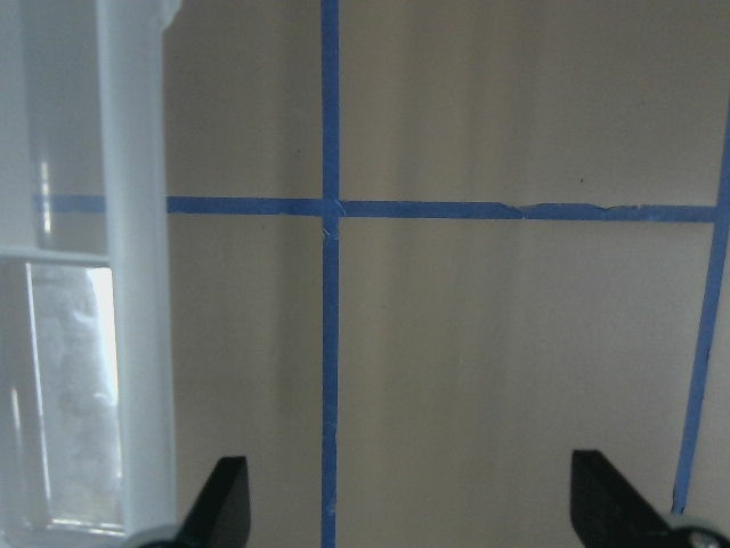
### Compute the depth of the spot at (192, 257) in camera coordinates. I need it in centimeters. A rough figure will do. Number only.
33

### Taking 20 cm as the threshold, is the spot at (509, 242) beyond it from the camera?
yes

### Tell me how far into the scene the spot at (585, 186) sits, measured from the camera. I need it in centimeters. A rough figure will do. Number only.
32

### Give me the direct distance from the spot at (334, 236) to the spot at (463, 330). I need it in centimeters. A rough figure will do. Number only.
10

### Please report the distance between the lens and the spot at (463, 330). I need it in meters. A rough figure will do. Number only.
0.34

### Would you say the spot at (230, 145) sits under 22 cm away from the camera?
no

